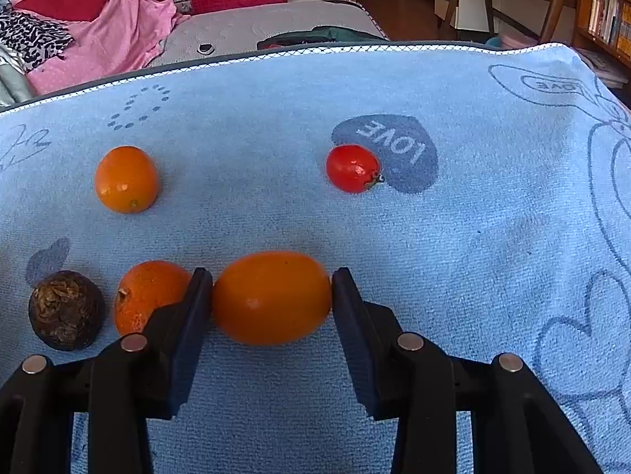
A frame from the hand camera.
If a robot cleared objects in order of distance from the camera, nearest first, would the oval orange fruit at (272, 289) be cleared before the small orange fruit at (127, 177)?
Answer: yes
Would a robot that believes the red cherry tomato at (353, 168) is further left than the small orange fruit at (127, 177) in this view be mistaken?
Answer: yes
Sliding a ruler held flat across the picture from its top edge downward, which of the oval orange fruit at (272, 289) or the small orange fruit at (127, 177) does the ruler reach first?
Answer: the small orange fruit
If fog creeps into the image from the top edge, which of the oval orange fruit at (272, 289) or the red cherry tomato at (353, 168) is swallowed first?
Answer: the red cherry tomato
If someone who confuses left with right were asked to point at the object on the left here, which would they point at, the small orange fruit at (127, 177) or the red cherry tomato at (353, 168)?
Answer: the red cherry tomato
